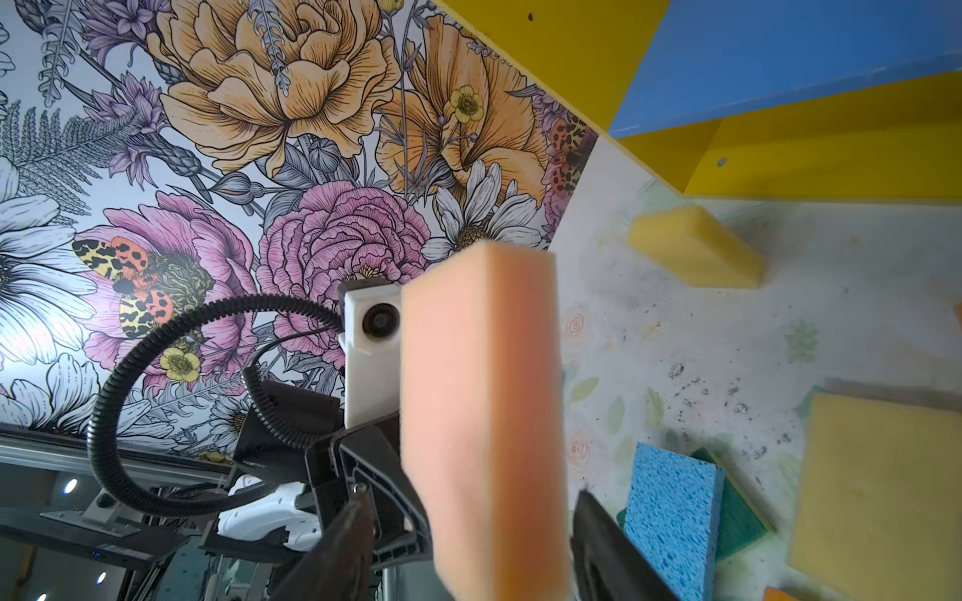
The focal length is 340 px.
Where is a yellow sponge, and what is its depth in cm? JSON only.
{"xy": [683, 239], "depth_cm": 28.7}
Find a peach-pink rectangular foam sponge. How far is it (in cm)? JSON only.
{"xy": [505, 554], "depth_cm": 9.0}
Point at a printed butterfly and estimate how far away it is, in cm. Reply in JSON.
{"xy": [118, 259], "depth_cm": 53.5}
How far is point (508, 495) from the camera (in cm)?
9.2
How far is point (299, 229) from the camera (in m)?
0.598
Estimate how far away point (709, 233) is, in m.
0.283
